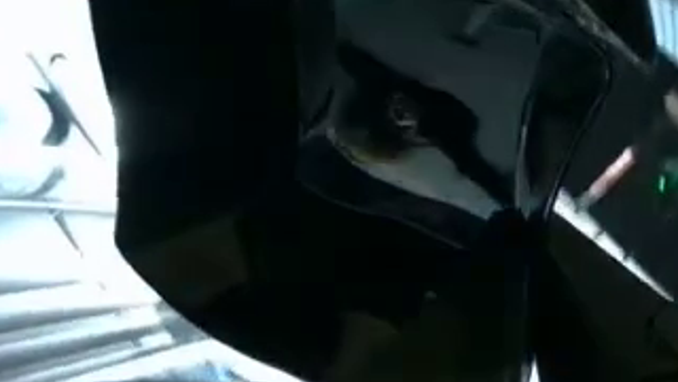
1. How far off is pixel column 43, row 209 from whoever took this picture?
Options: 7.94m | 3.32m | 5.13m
3.32m
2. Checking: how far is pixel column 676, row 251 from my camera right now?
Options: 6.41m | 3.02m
3.02m
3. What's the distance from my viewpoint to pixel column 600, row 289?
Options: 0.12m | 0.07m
0.07m
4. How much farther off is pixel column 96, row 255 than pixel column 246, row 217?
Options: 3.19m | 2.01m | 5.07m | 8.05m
3.19m
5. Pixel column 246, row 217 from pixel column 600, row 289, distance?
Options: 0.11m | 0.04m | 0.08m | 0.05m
0.08m
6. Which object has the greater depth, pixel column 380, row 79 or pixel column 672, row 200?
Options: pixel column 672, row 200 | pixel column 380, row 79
pixel column 672, row 200
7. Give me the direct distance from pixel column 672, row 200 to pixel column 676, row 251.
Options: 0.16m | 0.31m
0.31m
